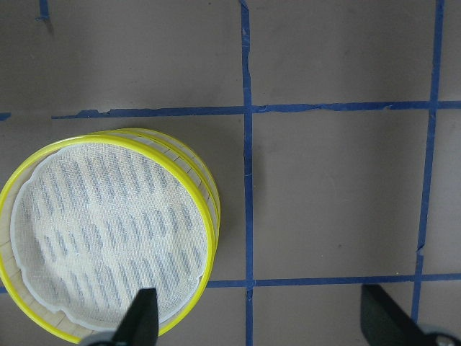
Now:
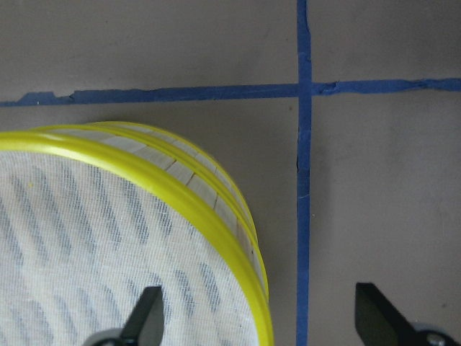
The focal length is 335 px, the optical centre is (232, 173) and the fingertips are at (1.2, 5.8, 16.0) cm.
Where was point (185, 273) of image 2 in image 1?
[173, 209]
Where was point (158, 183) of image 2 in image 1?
[159, 159]
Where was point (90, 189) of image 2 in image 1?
[125, 163]
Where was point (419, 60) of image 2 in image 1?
[315, 92]
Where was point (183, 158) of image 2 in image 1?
[173, 149]
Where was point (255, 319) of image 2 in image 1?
[207, 233]
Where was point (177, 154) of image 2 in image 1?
[170, 147]
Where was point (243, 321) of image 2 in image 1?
[203, 235]
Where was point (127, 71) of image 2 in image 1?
[141, 98]
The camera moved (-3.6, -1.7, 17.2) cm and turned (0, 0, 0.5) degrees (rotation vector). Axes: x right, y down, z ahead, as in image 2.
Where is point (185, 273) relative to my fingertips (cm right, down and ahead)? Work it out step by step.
Same point in image 1: (173, 209)
Lens distortion: small
Without the rotation = (173, 209) rotated by (0, 0, -0.5) degrees = (173, 210)
Parallax in y = 210 - 273 = -63 px
Pixels from centre = 210 - 173 = 37 px
Depth = (focal length · move down - pixels from centre · move ahead) / parallax = (335 · (-1.7) - 37 · 17.2) / (-63) = (-569.5 - 636.4) / (-63) = -1205.9 / (-63) = 19.1 cm
Right of the camera = (x - centre x) · depth / focal length = (185 - 232) · 19.1 / 335 = -2.7 cm
Down from the camera = (y - centre y) · depth / focal length = (273 - 173) · 19.1 / 335 = 5.7 cm
From the fingertips = (right, down, depth) - fingertips = (-2.7, 5.7, 19.1) - (1.2, 5.8, 16.0) = (-3.9, -0.1, 3.1) cm
Would closing now pinch that exact spot? no
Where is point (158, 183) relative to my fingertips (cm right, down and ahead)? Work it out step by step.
Same point in image 1: (159, 159)
Lens distortion: small
Without the rotation = (159, 159) rotated by (0, 0, -0.5) degrees = (159, 160)
Parallax in y = 160 - 183 = -23 px
Pixels from centre = 160 - 173 = -13 px
Depth = (focal length · move down - pixels from centre · move ahead) / parallax = (335 · (-1.7) - (-13) · 17.2) / (-23) = (-569.5 - (-223.6)) / (-23) = -345.9 / (-23) = 15.0 cm
Right of the camera = (x - centre x) · depth / focal length = (158 - 232) · 15.0 / 335 = -3.3 cm
Down from the camera = (y - centre y) · depth / focal length = (183 - 173) · 15.0 / 335 = 0.4 cm
From the fingertips = (right, down, depth) - fingertips = (-3.3, 0.4, 15.0) - (1.2, 5.8, 16.0) = (-4.5, -5.4, -1.0) cm
Would closing now pinch that exact spot? no
